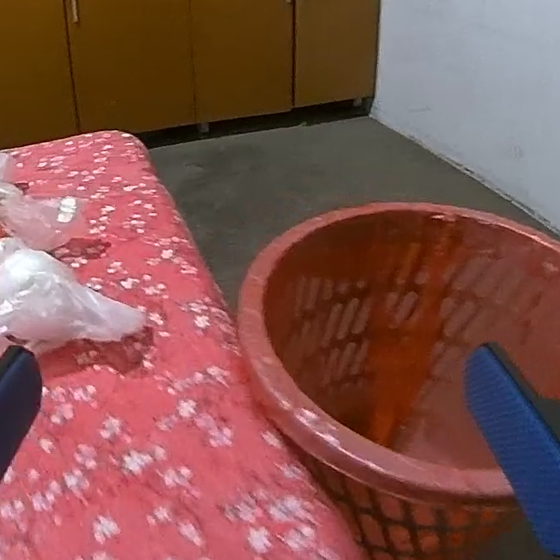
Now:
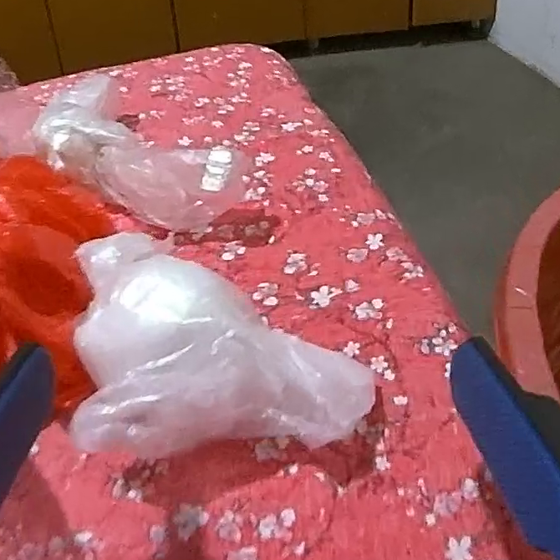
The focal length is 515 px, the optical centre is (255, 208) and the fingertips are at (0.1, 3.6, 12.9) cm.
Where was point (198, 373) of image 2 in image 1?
[38, 299]
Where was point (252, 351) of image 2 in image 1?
[67, 291]
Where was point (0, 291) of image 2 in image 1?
out of view
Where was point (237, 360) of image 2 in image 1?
[59, 294]
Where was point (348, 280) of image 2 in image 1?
[145, 274]
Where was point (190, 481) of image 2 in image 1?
[39, 374]
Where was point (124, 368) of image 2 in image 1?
[2, 300]
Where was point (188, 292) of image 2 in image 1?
[36, 261]
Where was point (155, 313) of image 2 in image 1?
[19, 271]
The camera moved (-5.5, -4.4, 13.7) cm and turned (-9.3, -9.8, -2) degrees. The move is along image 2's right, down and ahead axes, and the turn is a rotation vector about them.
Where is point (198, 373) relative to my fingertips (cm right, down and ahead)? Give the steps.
In image 1: (38, 299)
Lens distortion: large, but it mostly cancels out here
With the camera's turn undone = (38, 299) rotated by (9.3, 9.8, 2) degrees = (137, 206)
Shift in y = 206 - 373 = -167 px
Pixels from centre = 206 - 208 = -2 px
Depth = (focal length × move down - pixels from centre × move ahead) / shift = (515 × (-4.4) - (-2) × 13.7) / (-167) = (-2266 - (-27.4)) / (-167) = -2238.6 / (-167) = 13.4 cm
Right of the camera ≈ -1.6 cm
Down from the camera ≈ 4.5 cm
Offset = (right, down, depth) - fingertips = (-1.6, 4.5, 13.4) - (0.1, 3.6, 12.9) = (-1.7, 0.9, 0.5) cm
Is that point where the fingertips would close? yes
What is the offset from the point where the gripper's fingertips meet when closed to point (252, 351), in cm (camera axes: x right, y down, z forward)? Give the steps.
In image 1: (67, 291)
Lens distortion: large, but it mostly cancels out here
With the camera's turn undone = (67, 291) rotated by (9.3, 9.8, 2) degrees = (162, 200)
Shift in y = 200 - 351 = -151 px
Pixels from centre = 200 - 208 = -8 px
Depth = (focal length × move down - pixels from centre × move ahead) / shift = (515 × (-4.4) - (-8) × 13.7) / (-151) = (-2266 - (-109.6)) / (-151) = -2156.4 / (-151) = 14.3 cm
Right of the camera = (x - centre x) × depth / focal length = (252 - 255) × 14.3 / 515 = -0.1 cm
Down from the camera = (y - centre y) × depth / focal length = (351 - 208) × 14.3 / 515 = 4.0 cm
Offset = (right, down, depth) - fingertips = (-0.1, 4.0, 14.3) - (0.1, 3.6, 12.9) = (-0.2, 0.4, 1.4) cm
Is that point where the fingertips would close? maybe
